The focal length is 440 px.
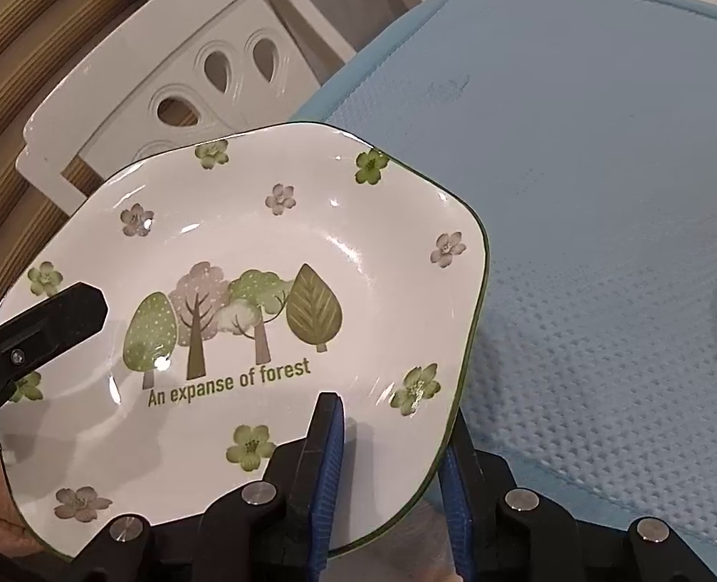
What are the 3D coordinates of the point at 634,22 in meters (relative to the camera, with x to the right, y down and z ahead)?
(0.241, -0.244, 0.278)

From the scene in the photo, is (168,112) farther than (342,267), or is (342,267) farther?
(168,112)

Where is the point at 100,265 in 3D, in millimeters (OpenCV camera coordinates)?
(-135, -14, 200)

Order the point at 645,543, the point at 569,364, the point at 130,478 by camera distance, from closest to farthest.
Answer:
the point at 645,543
the point at 130,478
the point at 569,364

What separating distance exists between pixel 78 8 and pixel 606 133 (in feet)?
5.062

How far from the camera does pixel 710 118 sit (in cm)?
20.6

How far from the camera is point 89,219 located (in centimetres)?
20.2

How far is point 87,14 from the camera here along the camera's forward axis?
1.011 metres

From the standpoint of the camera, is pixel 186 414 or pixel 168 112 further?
pixel 168 112

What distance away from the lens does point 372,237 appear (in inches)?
7.11

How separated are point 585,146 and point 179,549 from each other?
280mm

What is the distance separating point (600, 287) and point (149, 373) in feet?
0.697

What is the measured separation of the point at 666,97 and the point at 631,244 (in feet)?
0.458

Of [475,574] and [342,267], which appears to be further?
[342,267]

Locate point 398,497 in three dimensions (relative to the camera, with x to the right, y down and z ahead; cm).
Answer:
(0.9, 4.9, 9.6)

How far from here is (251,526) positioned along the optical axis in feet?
0.226

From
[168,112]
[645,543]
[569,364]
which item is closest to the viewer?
[645,543]

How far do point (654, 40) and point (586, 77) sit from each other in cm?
9.2

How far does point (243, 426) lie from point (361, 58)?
35.8cm

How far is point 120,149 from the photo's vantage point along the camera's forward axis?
15.21 inches

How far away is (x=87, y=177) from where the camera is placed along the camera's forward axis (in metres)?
0.393

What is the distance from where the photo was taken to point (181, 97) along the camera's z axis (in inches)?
16.28

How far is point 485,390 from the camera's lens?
190mm
